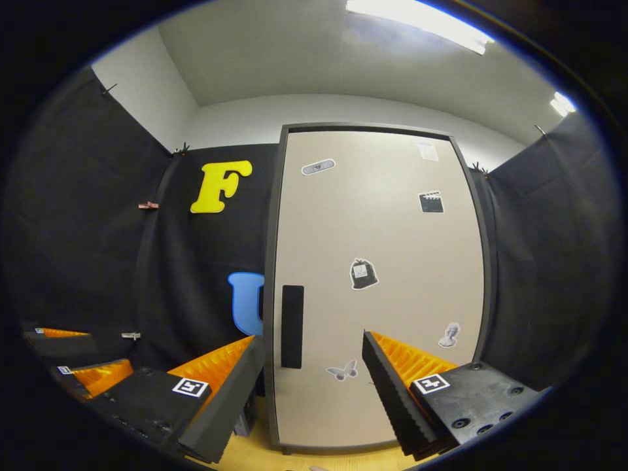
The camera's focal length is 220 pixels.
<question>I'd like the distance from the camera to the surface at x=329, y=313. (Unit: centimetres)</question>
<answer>28.0 cm.</answer>
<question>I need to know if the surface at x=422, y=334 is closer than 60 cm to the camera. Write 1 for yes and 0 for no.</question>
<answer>1</answer>
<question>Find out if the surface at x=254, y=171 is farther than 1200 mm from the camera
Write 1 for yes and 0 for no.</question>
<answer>0</answer>
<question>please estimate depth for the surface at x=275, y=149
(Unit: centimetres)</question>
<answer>94.2 cm.</answer>
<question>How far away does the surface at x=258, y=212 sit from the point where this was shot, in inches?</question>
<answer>33.2 in.</answer>
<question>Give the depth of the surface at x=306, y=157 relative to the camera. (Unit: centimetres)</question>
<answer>36.8 cm.</answer>
